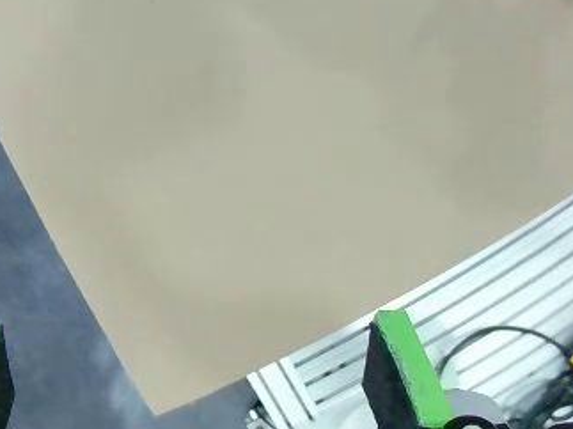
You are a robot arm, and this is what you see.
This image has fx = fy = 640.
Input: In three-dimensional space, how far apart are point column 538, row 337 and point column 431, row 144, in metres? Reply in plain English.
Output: The estimated distance from point column 431, row 144 to point column 538, row 337 is 0.346 meters.
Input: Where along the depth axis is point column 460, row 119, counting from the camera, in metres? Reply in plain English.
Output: The distance from the camera to point column 460, row 119 is 0.649 meters.
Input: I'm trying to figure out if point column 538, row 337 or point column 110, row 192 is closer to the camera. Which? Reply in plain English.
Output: In this photo, of point column 538, row 337 and point column 110, row 192, the one closer to the camera is point column 110, row 192.
